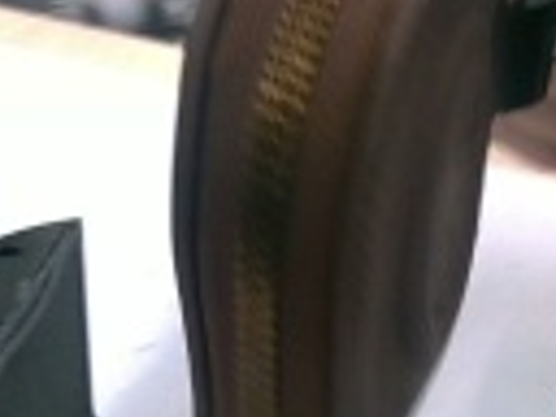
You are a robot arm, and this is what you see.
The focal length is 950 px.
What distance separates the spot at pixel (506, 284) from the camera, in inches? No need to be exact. 16
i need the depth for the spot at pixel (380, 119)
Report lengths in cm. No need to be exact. 10
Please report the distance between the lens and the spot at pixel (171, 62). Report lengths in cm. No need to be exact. 59
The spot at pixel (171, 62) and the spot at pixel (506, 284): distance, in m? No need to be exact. 0.28
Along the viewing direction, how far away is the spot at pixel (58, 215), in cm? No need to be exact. 39
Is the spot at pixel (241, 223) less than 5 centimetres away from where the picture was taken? No.
